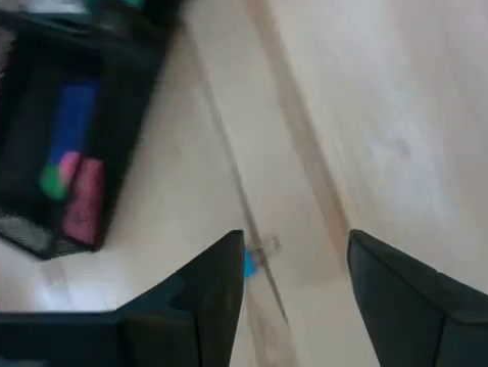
In this wrist-cam shot, is the small clip at [262, 247] right of the fingers? (yes/no)
Answer:
no
If I'm looking through this camera, how far away is the small clip at [262, 247]?
Answer:
about 16.7 cm
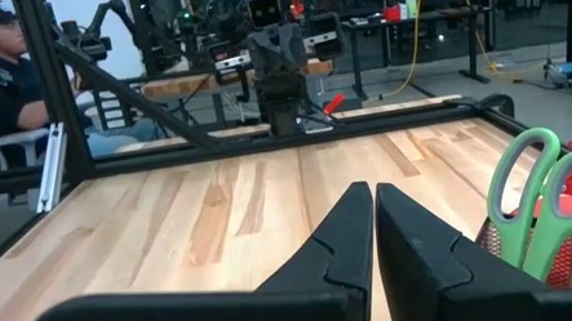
In this wrist-cam shot, is the green-handled scissors at [549, 197] right of the fingers? (yes/no)
Answer:
yes
If I'm looking through this camera, how far away is the green-handled scissors at [549, 197]?
Answer:
about 25.5 cm
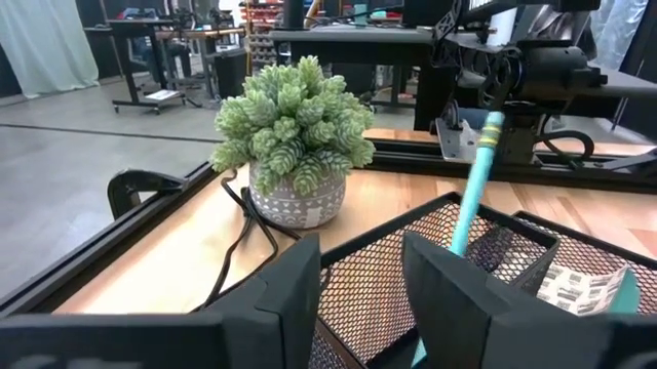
In this wrist-cam shot, is the teal pen at [474, 185] right of the fingers? (yes/no)
Answer:
yes
If I'm looking through this camera, how far away is the teal pen at [474, 185]?
Answer:
about 14.6 cm
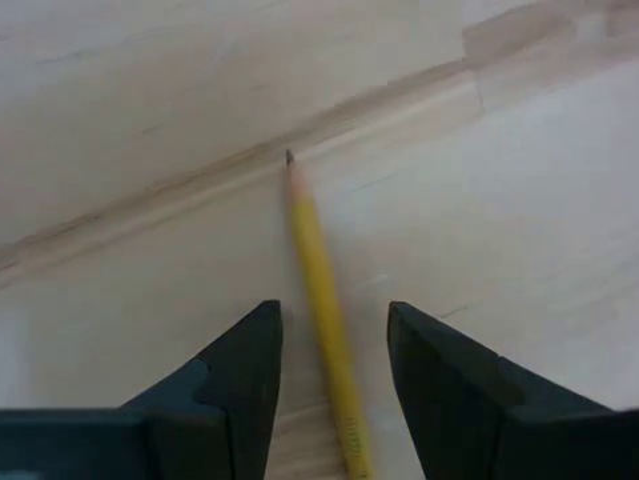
If I'm looking through this camera, how far away is the yellow pencil at [320, 300]?
Answer:
about 9.6 cm
